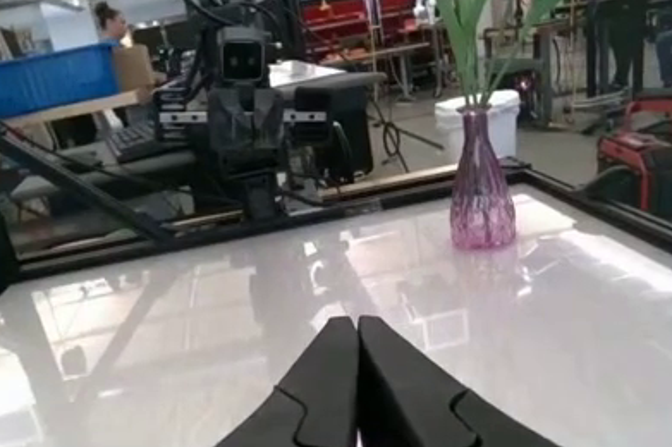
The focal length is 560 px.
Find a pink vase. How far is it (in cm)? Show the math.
Position in the image: (482, 208)
Opposite edges: (482, 110), (482, 248)
Span in pixels = 248 - 110 = 138 px
Physical span ≈ 14.2 cm
Depth = focal length · physical span / span in pixels = 560 · 14.2 / 138 = 57.6 cm
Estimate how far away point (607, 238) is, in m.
0.560
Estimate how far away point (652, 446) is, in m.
0.302
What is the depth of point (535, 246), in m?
0.573
